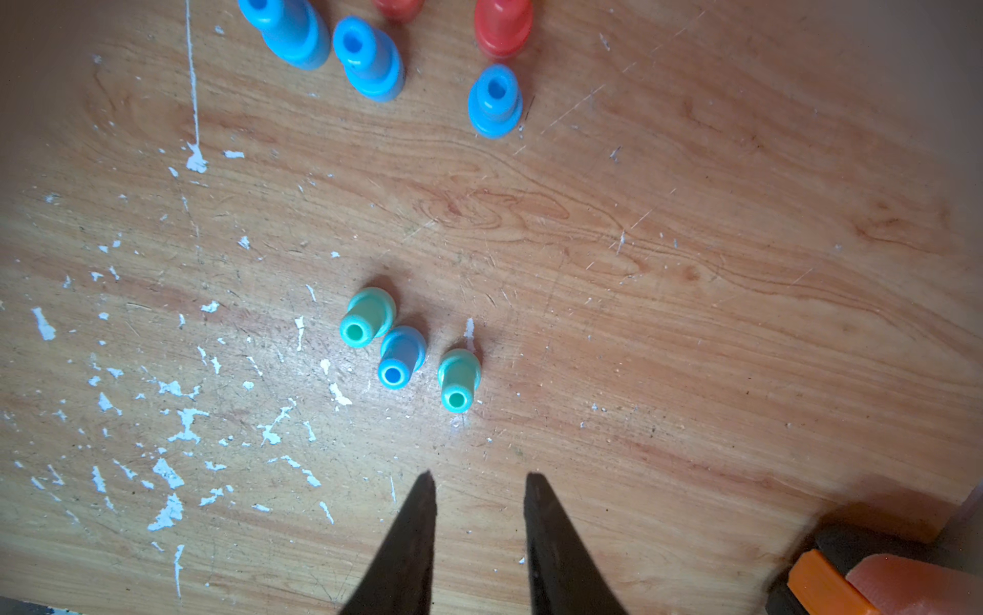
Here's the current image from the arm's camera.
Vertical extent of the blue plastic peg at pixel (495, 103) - 4cm
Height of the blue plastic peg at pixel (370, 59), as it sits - 4cm
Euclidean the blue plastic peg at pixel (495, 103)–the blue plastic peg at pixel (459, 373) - 12cm
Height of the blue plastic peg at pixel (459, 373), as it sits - 3cm
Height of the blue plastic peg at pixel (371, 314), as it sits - 4cm
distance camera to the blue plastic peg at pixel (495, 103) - 14cm
